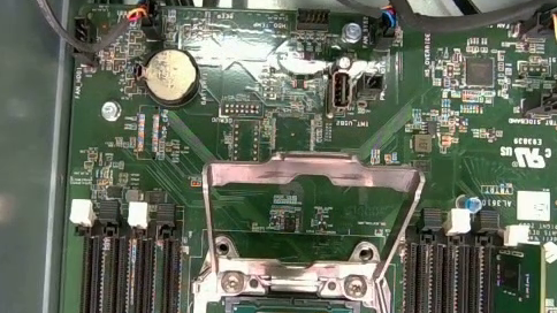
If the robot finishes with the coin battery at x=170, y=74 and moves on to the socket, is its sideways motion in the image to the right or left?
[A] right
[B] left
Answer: [A] right
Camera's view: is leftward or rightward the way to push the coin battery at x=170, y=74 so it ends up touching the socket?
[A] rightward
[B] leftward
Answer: [A] rightward
